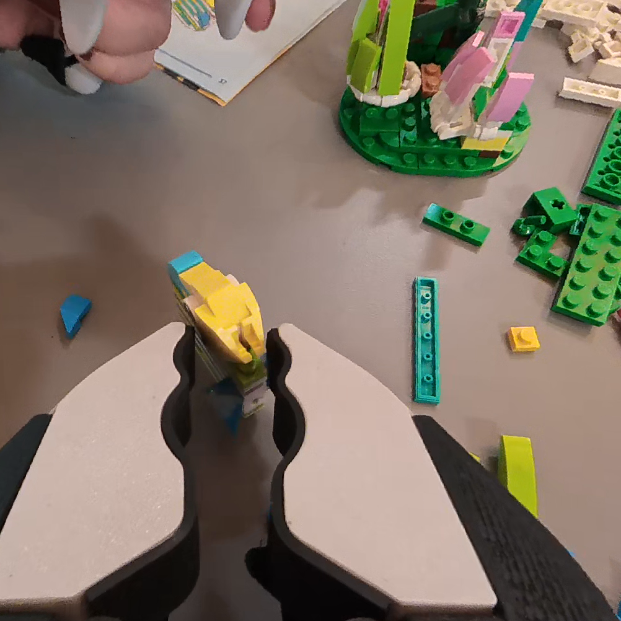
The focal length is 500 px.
What's the camera's distance to the teal strip at [426, 339]?
a) 18 cm
b) 50 cm
c) 11 cm
d) 30 cm
a
What's the camera's distance to the blue wedge at [75, 313]?
a) 8 cm
b) 17 cm
c) 34 cm
d) 71 cm
b
What's the camera's distance to point [577, 513]?
a) 26 cm
b) 16 cm
b
What's the camera's distance to point [580, 329]?
a) 19 cm
b) 9 cm
c) 83 cm
d) 40 cm
a
What's the camera's distance to point [514, 406]?
a) 32 cm
b) 18 cm
b
What's the camera's distance to point [111, 318]?
a) 131 cm
b) 17 cm
c) 67 cm
d) 34 cm
b
